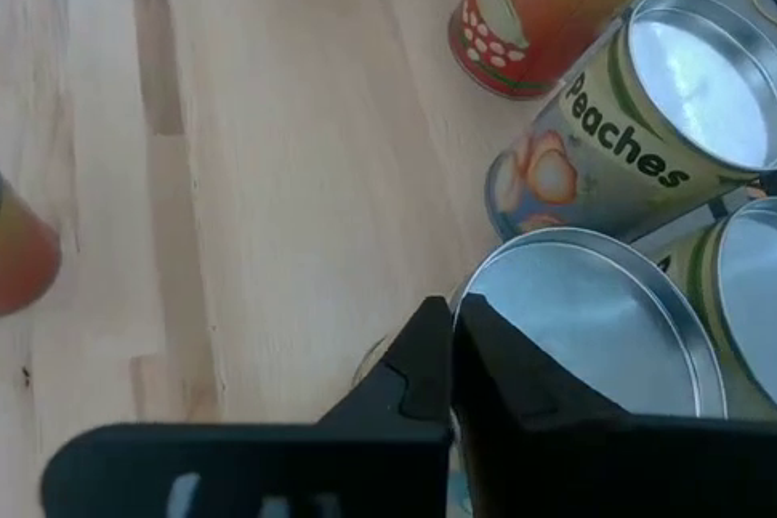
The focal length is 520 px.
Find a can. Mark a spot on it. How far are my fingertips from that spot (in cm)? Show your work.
Where the fingertips would meet: at (443, 318), depth ≈ 10.9 cm
Can: at (678, 117), depth ≈ 15.0 cm
Forward = object depth - fingertip depth = 15.0 - 10.9 = 4.1 cm
Right of the fingertips ≈ 7.3 cm
Down from the fingertips ≈ -5.1 cm
Distance = sqrt(forward^2 + right^2 + down^2) = sqrt(4.1^2 + 7.3^2 + (-5.1)^2) = 9.8 cm
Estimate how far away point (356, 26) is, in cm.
25.4
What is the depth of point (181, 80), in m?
0.217
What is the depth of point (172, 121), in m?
0.372
